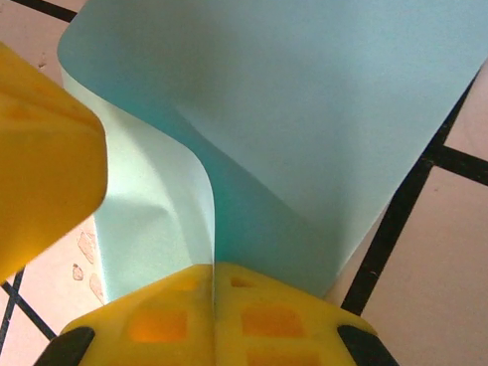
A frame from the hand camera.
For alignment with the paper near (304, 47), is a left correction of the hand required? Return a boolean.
False
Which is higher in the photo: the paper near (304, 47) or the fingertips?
The paper near (304, 47)
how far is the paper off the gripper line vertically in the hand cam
5 centimetres up
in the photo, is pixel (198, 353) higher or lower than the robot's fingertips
Lower
